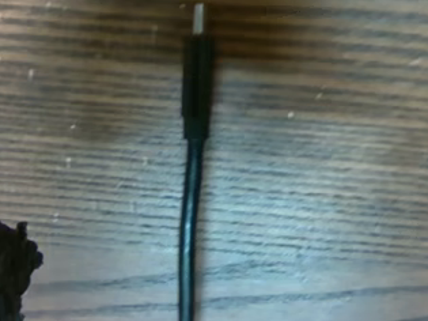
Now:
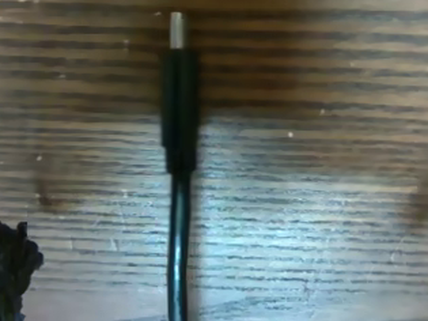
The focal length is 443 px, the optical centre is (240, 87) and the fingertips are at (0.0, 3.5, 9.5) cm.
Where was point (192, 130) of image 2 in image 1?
[206, 109]
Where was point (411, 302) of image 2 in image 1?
[392, 272]
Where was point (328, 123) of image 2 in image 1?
[323, 106]
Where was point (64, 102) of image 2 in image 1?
[98, 78]
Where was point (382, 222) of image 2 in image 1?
[368, 197]
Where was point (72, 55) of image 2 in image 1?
[108, 38]
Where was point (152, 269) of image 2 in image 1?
[164, 231]
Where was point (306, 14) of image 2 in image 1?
[308, 11]
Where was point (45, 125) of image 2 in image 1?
[80, 98]
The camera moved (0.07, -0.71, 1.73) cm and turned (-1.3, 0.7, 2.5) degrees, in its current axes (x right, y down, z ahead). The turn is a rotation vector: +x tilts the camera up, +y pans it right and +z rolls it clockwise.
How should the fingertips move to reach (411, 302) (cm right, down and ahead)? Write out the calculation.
In image 1: (392, 272)
Lens distortion: small
Corrected for the turn = (392, 272) rotated by (1.3, -0.7, -2.5) degrees = (392, 253)
Shift in y = 253 - 302 = -49 px
Pixels from centre = 253 - 87 = 166 px
Depth = (focal length × move down - pixels from centre × move ahead) / shift = (443 × (-0.71) - 166 × 1.73) / (-49) = (-314.53 - 287.18) / (-49) = -601.71 / (-49) = 12.3 cm
Right of the camera = (x - centre x) × depth / focal length = (411 - 240) × 12.3 / 443 = 4.7 cm
Down from the camera = (y - centre y) × depth / focal length = (302 - 87) × 12.3 / 443 = 6.0 cm
From the fingertips = (right, down, depth) - fingertips = (4.7, 6.0, 12.3) - (0.0, 3.5, 9.5) = (4.7, 2.5, 2.8) cm
Between the fingers? no
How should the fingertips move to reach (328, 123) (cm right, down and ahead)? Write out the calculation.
In image 1: (323, 106)
Lens distortion: small
Corrected for the turn = (323, 106) rotated by (1.3, -0.7, -2.5) degrees = (318, 92)
Shift in y = 92 - 123 = -31 px
Pixels from centre = 92 - 87 = 5 px
Depth = (focal length × move down - pixels from centre × move ahead) / shift = (443 × (-0.71) - 5 × 1.73) / (-31) = (-314.53 - 8.65) / (-31) = -323.18 / (-31) = 10.4 cm
Right of the camera = (x - centre x) × depth / focal length = (328 - 240) × 10.4 / 443 = 2.1 cm
Down from the camera = (y - centre y) × depth / focal length = (123 - 87) × 10.4 / 443 = 0.8 cm
From the fingertips = (right, down, depth) - fingertips = (2.1, 0.8, 10.4) - (0.0, 3.5, 9.5) = (2.1, -2.7, 0.9) cm
Between the fingers? no
